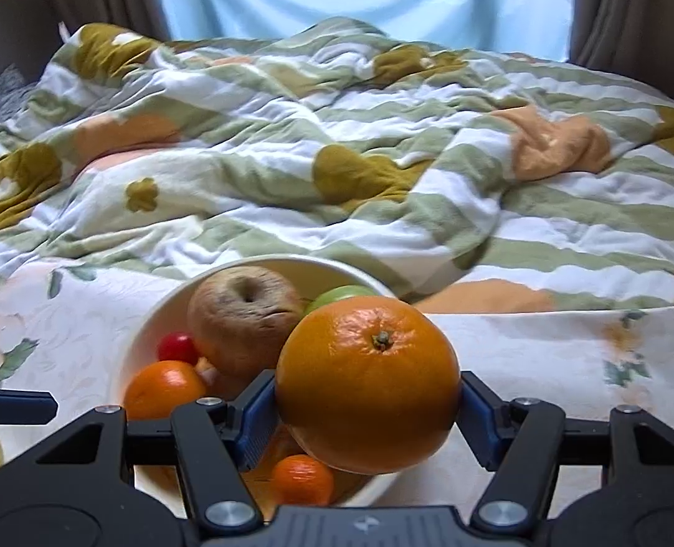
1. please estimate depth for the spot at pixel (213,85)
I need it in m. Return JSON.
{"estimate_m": 0.839}
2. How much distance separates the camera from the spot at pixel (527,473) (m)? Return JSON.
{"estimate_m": 0.065}
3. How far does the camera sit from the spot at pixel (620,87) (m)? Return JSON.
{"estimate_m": 0.867}
